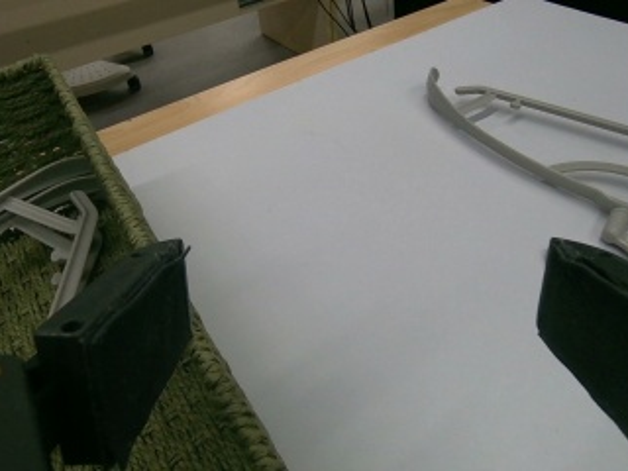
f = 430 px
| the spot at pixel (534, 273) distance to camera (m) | 0.27 |
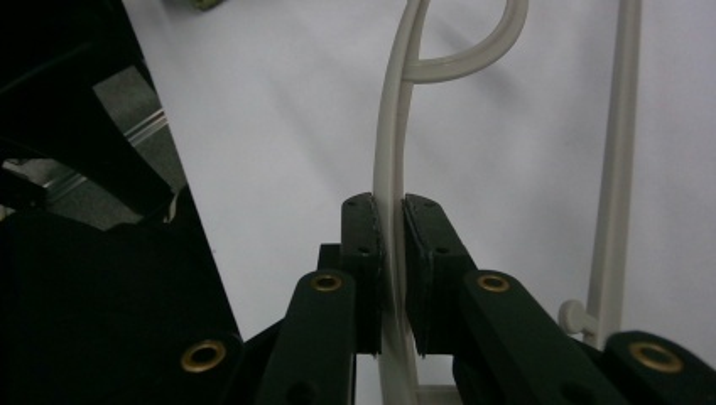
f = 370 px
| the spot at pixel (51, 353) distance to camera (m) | 0.23 |
